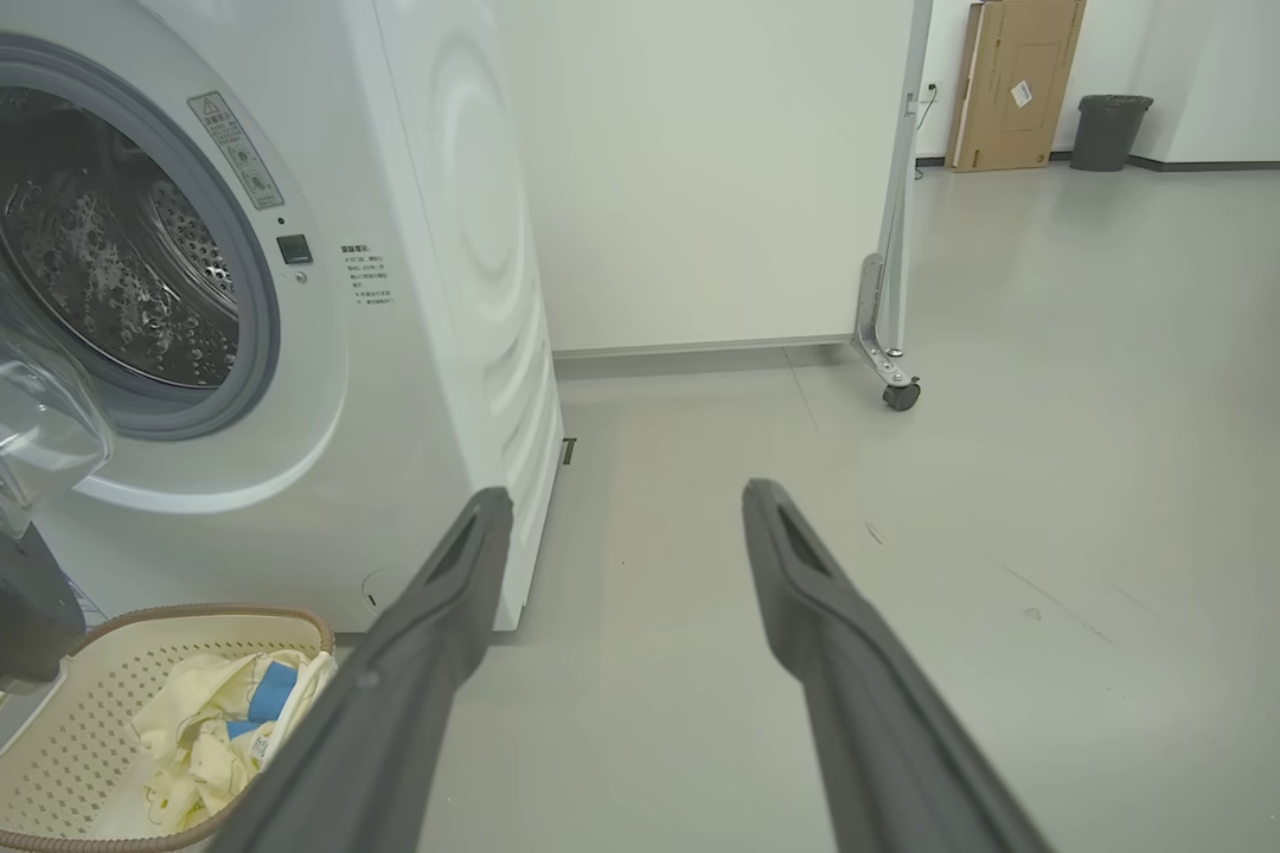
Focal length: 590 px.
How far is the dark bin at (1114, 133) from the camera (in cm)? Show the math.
Physical size ≈ 23.7 cm
Opposite edges: (1078, 128), (1135, 136)
Apparent size = sqrt((1135 - 1078)^2 + (136 - 128)^2) = 58 px
Depth = focal length * physical size / apparent size = 590 * 23.7 / 58 = 241.1 cm
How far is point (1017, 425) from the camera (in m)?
0.988
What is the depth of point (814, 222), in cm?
106.4
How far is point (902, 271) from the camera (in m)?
1.119
